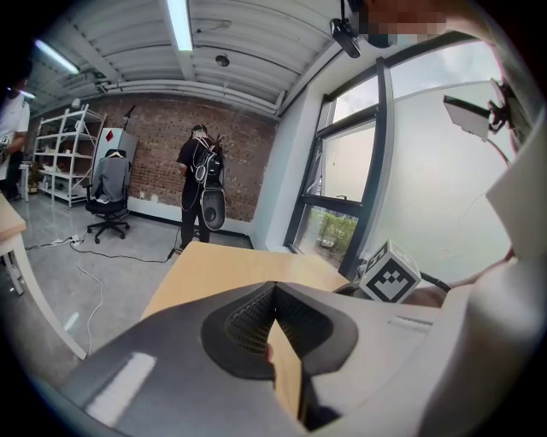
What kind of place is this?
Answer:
It is an indoor workspace with a brick wall, large windows and a grey floor.
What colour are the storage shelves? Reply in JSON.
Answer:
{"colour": "white"}
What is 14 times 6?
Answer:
14 times 6 is 84.
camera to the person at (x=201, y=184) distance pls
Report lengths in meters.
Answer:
1.18
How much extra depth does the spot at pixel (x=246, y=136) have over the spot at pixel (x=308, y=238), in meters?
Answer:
0.64
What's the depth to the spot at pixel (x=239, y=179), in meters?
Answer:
2.36
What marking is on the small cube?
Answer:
The cube has a black and white square-patterned marker on it.
